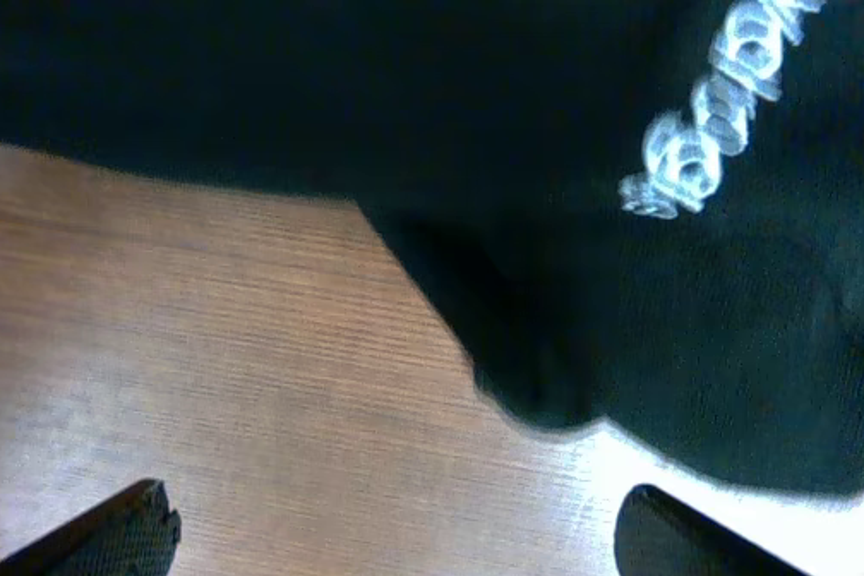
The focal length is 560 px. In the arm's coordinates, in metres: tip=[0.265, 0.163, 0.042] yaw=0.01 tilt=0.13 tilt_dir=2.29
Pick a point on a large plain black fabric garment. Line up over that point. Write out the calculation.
Large plain black fabric garment: pixel (732, 326)
Where the gripper would land: (412, 375)
Gap right in the image ~ 0.064 m
Gap up in the image ~ 0.025 m
Image right, in the arm's axes = (cos(yaw), sin(yaw)) = (cos(0.01), sin(0.01)) = (1.000, 0.010)
Image up, in the arm's axes = (-sin(yaw), cos(yaw)) = (-0.010, 1.000)
Move = gap right * image right + gap up * image up = 0.064 * (1.000, 0.010) + 0.025 * (-0.010, 1.000) = (0.064, 0.026) m
Goal = tip + move = (0.265, 0.163) + (0.064, 0.026) = (0.329, 0.189) m
Distance to move = sqrt(0.064**2 + 0.026**2) = 0.069 m
Lined up to begin with (within 0.02 m)? 0.069 >= 0.02, so no
